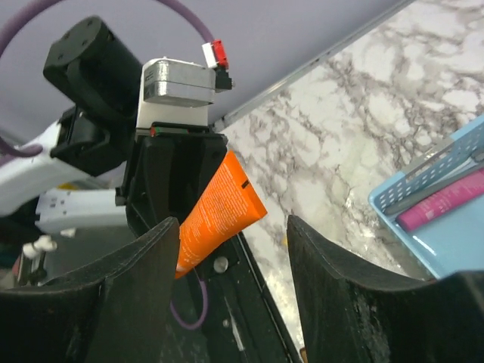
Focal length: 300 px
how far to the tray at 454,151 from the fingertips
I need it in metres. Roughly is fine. About 0.42 metres.
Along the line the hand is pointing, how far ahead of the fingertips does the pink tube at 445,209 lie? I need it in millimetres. 163 millimetres from the fingertips.
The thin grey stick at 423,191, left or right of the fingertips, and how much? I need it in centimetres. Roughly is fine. Just about 28 centimetres right.
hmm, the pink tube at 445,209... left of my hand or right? I'm going with right.
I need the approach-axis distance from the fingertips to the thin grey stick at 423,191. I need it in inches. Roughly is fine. I'd say 8 inches.
